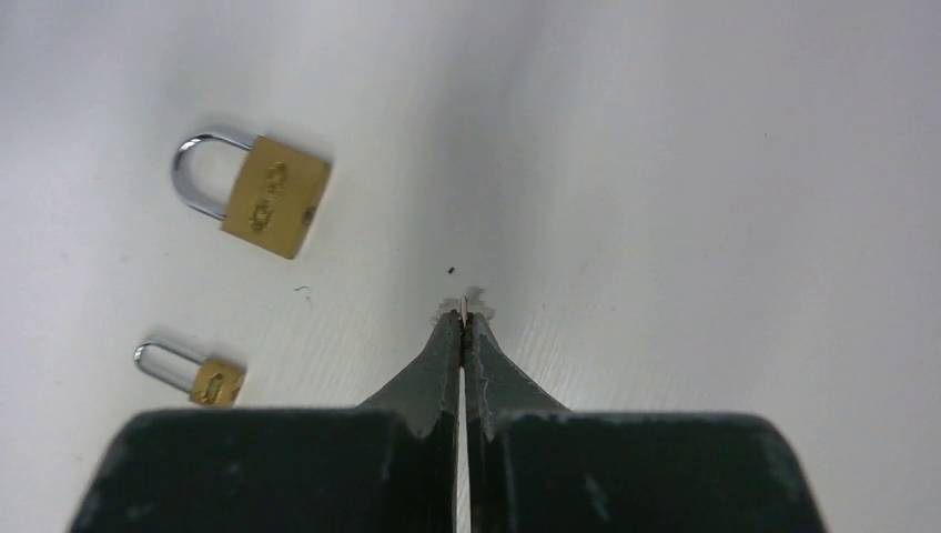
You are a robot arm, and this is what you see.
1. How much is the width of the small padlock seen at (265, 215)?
Approximately 0.066m
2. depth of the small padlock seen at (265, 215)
Approximately 0.308m
